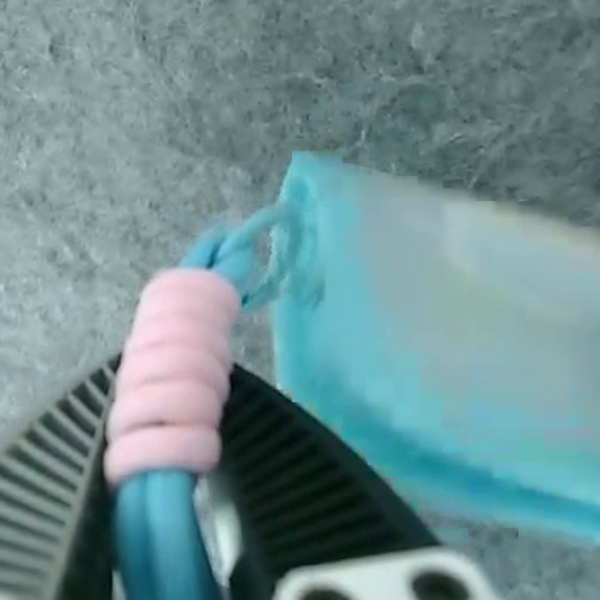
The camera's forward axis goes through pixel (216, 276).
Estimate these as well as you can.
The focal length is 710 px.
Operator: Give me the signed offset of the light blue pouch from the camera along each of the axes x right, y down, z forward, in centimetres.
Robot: (7.2, 0.8, 20.0)
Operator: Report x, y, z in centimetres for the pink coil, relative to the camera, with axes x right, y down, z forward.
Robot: (-0.6, 1.5, 10.4)
